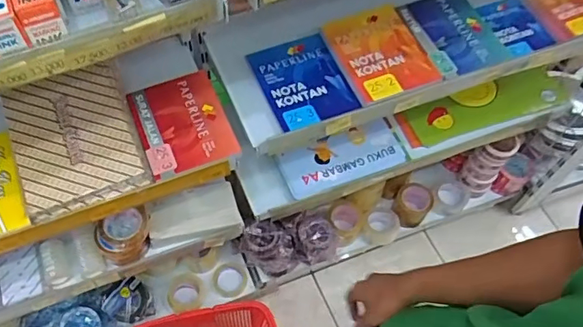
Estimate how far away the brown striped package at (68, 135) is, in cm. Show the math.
Edge pixels: (51, 78), (94, 205)
Real span ~ 23.8 cm
Span in the image = sqrt((94 - 51)**2 + (205 - 78)**2) = 134 px
Focal length ~ 500 px
Distance from the camera = focal length * real span / span in the image = 500 * 23.8 / 134 = 88.8 cm
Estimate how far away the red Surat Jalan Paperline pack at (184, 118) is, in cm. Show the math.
Edge pixels: (169, 81), (198, 168)
Real span ~ 16.9 cm
Span in the image = sqrt((198 - 169)**2 + (168 - 81)**2) = 92 px
Distance from the camera = focal length * real span / span in the image = 500 * 16.9 / 92 = 91.8 cm
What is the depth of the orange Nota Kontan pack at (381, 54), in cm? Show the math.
Edge pixels: (322, 29), (442, 78)
Real span ~ 24.8 cm
Span in the image = sqrt((442 - 322)**2 + (78 - 29)**2) = 130 px
Distance from the camera = focal length * real span / span in the image = 500 * 24.8 / 130 = 95.4 cm
